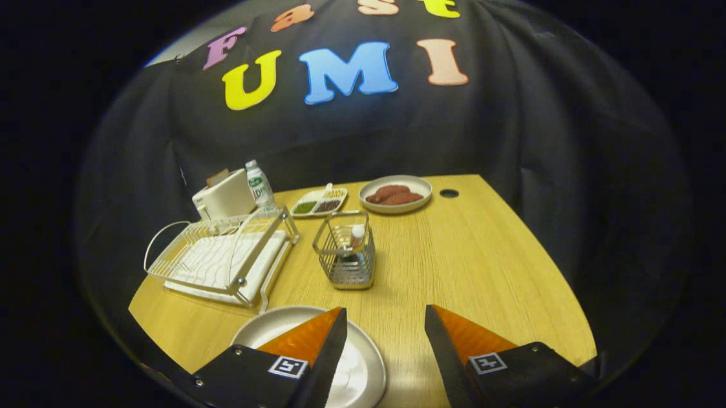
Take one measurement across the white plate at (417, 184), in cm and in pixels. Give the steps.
True size: about 20.1 cm
Edge pixels: (359, 194), (431, 194)
Size in pixels = 431 - 359 = 72 px
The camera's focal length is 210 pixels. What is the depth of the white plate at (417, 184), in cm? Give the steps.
Depth = focal length * true size / size in pixels = 210 * 20.1 / 72 = 58.6 cm
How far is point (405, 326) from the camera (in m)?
0.251
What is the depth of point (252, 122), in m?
0.620
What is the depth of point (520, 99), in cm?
52.7
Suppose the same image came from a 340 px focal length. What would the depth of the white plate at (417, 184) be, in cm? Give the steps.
Depth = focal length * true size / size in pixels = 340 * 20.1 / 72 = 94.9 cm
